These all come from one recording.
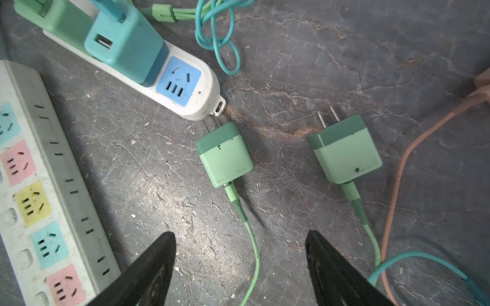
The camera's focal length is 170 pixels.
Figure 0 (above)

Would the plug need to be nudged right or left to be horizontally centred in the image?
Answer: Right
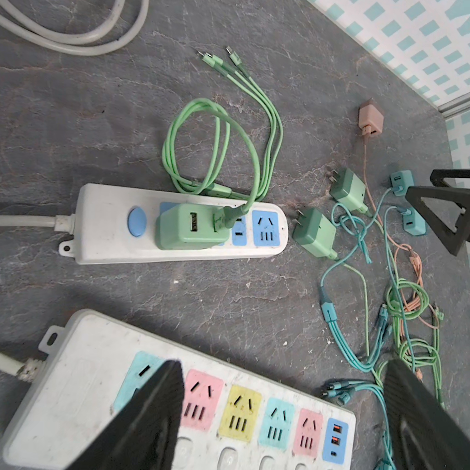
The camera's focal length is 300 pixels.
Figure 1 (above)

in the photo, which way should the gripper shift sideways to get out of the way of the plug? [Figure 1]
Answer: Left
